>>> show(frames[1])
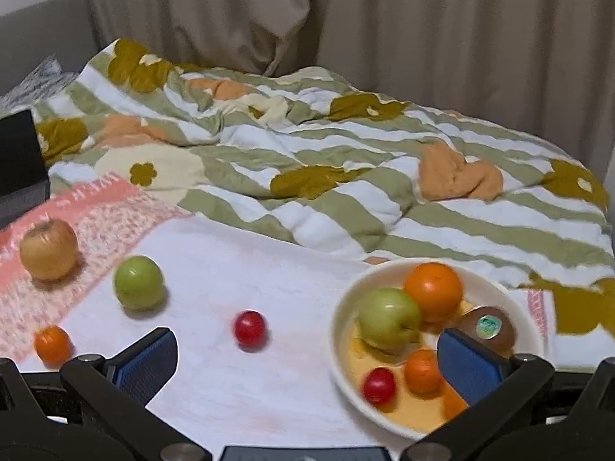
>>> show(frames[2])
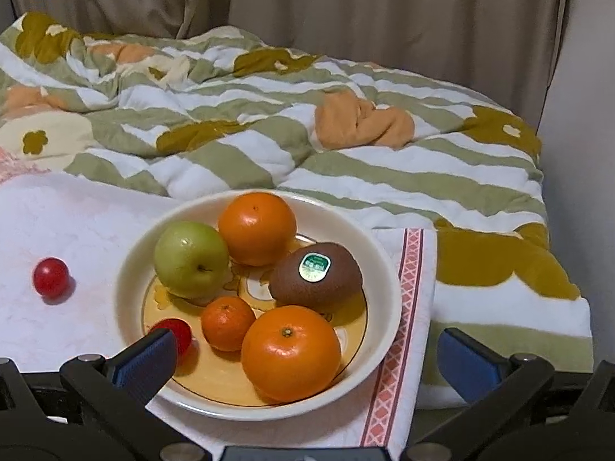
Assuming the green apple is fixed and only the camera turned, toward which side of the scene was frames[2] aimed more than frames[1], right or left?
Right

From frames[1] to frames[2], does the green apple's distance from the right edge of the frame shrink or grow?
Grow

